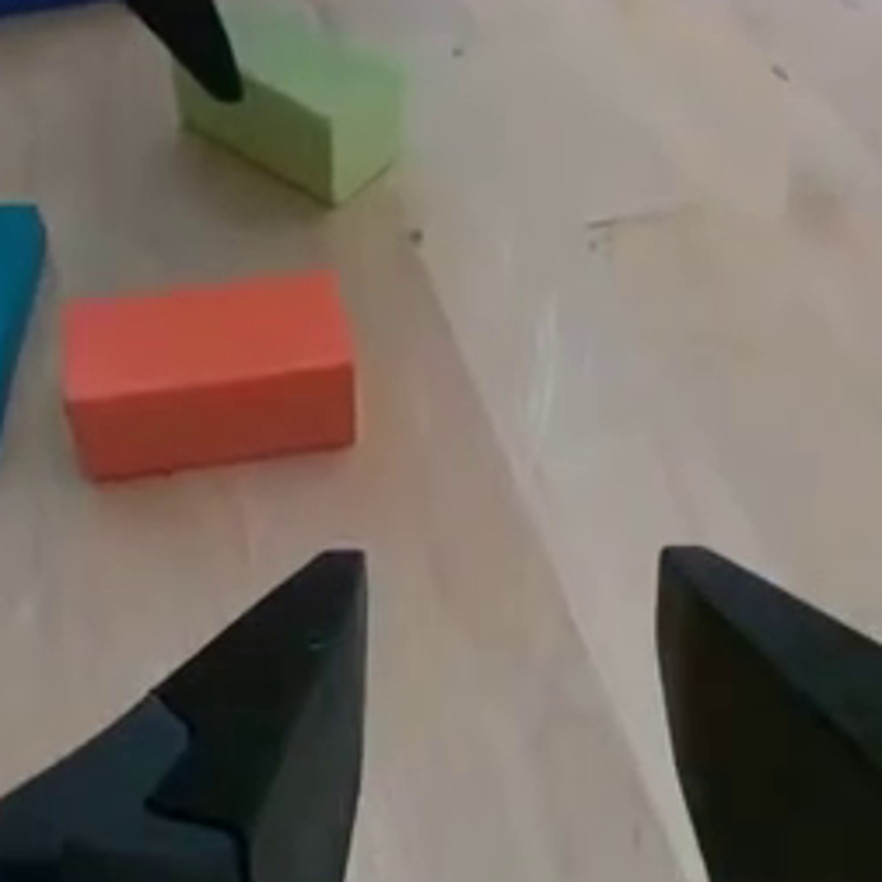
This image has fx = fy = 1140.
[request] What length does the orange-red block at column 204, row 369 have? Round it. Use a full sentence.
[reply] The longest measurement of the orange-red block at column 204, row 369 is around 6 cm.
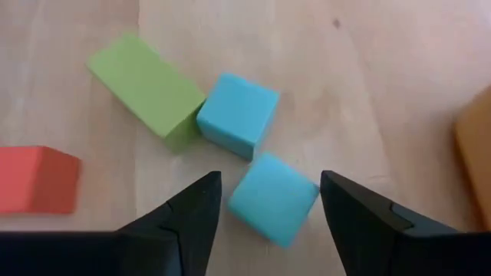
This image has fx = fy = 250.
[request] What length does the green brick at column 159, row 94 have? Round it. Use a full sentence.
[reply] The longest measurement of the green brick at column 159, row 94 is around 6 cm.
